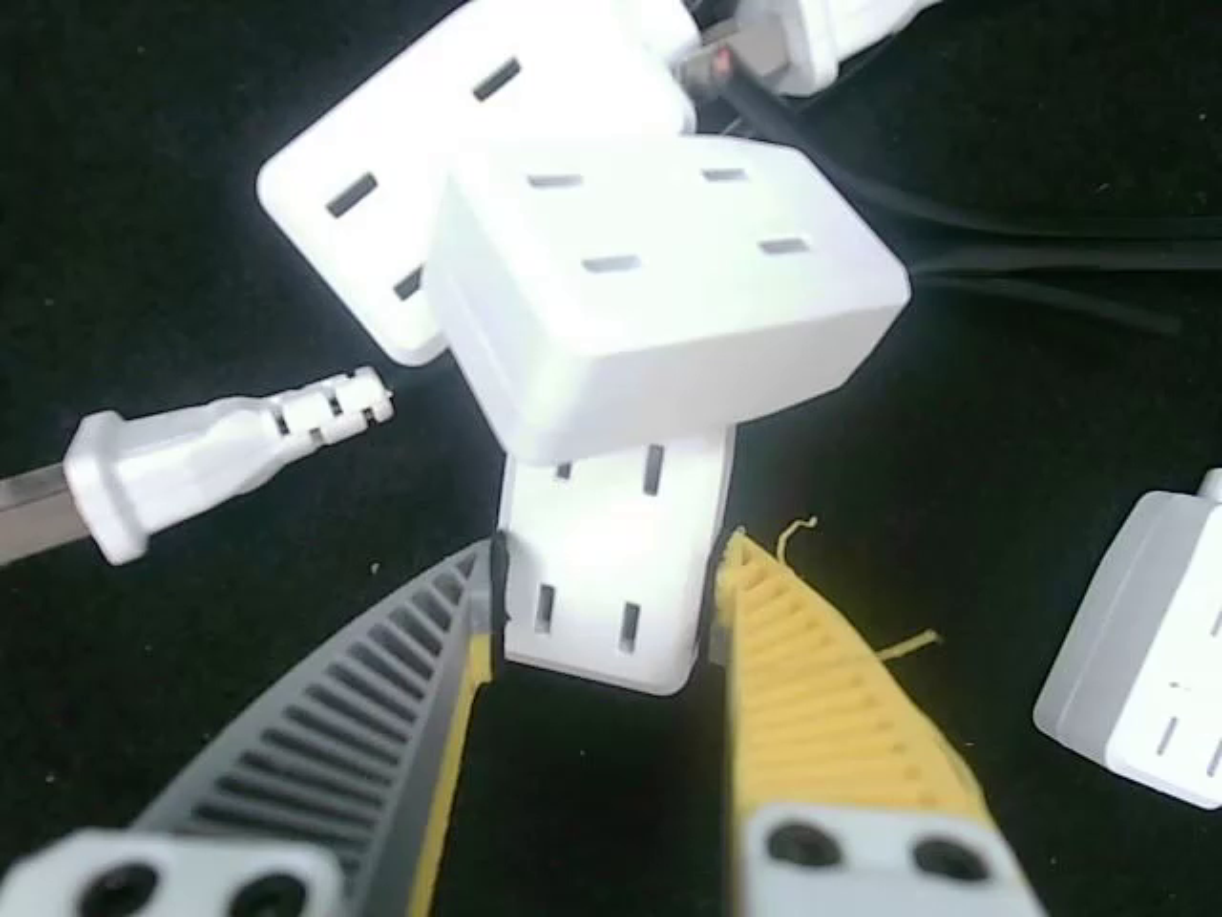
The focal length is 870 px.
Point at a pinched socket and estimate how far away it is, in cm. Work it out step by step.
Position in the image: (608, 595)
Edges: (499, 526), (710, 565)
Size in pixels = √((710 − 499)² + (565 − 526)²) = 215 px
Physical size ≈ 3.3 cm
Depth = focal length × physical size / size in pixels = 870 × 3.3 / 215 = 13.4 cm
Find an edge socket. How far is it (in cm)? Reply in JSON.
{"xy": [1146, 652], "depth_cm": 15.2}
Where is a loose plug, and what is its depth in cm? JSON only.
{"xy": [212, 461], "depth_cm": 13.7}
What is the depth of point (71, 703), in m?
0.169
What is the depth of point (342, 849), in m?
0.078
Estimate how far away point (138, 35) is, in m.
0.154
